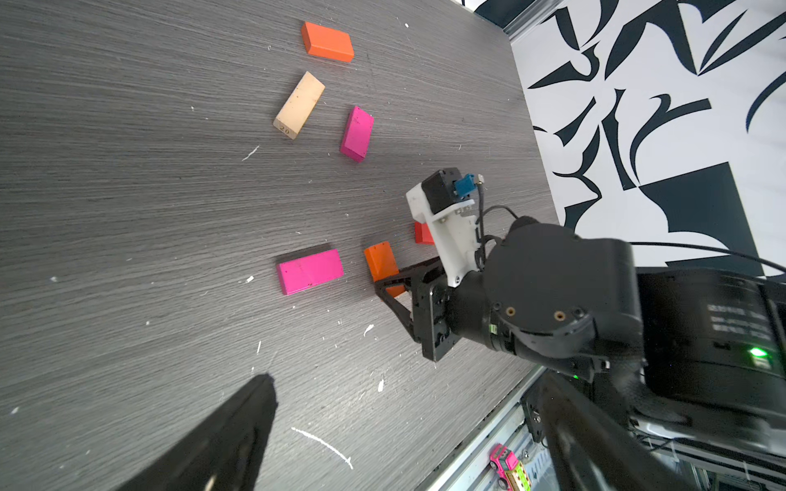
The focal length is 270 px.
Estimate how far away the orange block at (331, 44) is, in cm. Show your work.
Actual span ≈ 6.3 cm
Edges: (302, 36), (353, 50)
Span in the image = √((353 - 302)² + (50 - 36)²) = 53 px
Depth = focal length · actual span / span in the image = 270 · 6.3 / 53 = 32.1 cm
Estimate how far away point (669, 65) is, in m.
0.559
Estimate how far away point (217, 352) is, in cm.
22.7
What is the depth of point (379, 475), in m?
0.287
